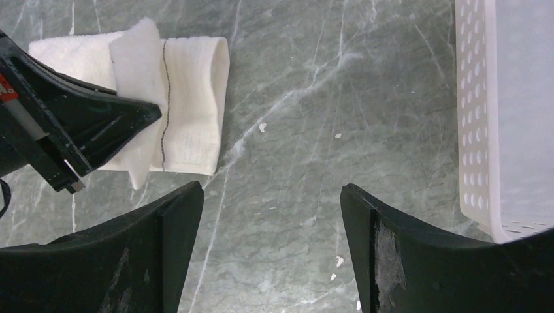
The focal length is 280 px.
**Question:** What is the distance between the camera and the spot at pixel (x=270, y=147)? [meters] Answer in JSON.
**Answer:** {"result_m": 0.284}

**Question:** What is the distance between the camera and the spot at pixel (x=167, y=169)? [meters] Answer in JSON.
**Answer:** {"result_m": 0.316}

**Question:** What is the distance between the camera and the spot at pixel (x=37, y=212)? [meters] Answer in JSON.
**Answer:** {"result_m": 0.369}

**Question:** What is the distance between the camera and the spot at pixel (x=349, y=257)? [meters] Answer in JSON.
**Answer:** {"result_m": 0.255}

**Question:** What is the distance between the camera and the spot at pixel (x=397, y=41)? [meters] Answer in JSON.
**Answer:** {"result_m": 0.256}

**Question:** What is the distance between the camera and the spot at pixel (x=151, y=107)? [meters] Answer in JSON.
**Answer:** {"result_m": 0.256}

